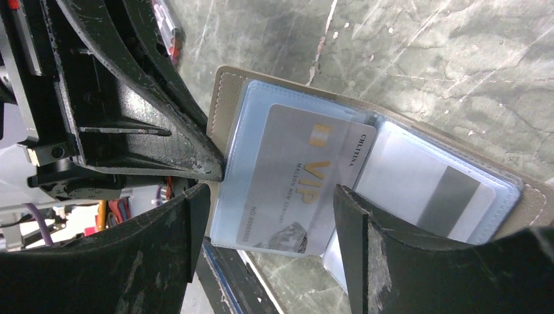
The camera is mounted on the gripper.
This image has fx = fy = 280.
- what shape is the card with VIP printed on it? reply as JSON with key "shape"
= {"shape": "rectangle"}
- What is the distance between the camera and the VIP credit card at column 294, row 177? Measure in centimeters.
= 14.3
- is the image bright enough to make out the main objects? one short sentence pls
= Yes, it's bright enough to make out the main objects, though a bit soft.
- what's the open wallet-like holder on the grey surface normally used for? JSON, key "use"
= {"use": "holding and carrying cards"}
